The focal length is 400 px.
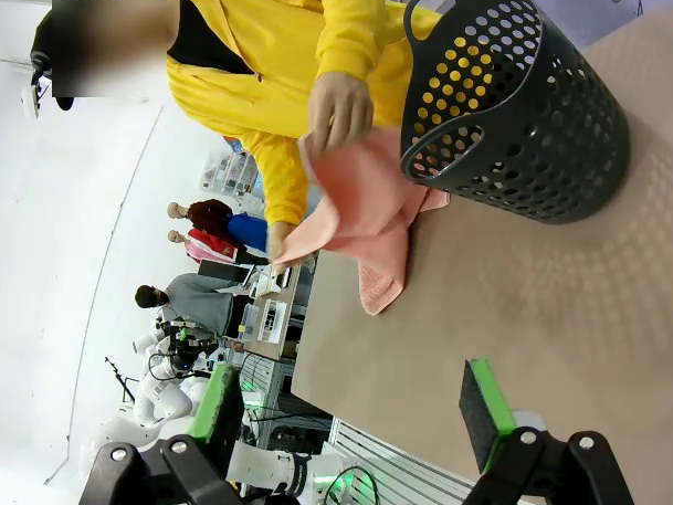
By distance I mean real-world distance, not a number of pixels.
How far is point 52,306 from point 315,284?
3769mm

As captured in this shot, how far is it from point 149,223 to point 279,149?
3.671 metres

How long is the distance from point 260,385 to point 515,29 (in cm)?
219.2

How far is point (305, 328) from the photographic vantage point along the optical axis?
4.095ft

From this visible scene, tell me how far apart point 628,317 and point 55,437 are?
494.0 cm

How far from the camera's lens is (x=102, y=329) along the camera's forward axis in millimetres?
3733

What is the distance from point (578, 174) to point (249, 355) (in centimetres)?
260.8

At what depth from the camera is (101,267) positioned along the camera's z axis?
3.808 m

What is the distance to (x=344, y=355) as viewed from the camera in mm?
924

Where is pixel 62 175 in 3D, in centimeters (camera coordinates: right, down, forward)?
(-306.3, -89.0, 369.8)

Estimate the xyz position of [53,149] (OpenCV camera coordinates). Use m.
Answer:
(-3.222, -1.200, 3.668)

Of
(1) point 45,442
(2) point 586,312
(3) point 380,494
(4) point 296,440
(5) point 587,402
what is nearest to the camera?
(5) point 587,402

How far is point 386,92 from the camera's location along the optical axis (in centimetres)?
75.0

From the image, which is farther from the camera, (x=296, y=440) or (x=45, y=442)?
(x=45, y=442)

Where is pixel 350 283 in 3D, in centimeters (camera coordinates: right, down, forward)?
(3.7, 7.8, 101.4)

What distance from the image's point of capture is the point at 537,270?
465mm

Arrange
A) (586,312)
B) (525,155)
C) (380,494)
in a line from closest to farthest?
1. (525,155)
2. (586,312)
3. (380,494)

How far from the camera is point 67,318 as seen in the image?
358.8cm

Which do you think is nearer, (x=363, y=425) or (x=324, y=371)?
(x=363, y=425)

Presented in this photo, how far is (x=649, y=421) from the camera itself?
10.34 inches

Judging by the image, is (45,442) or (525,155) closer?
(525,155)

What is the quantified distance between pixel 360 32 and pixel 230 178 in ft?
13.671

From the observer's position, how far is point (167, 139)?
4.244 m
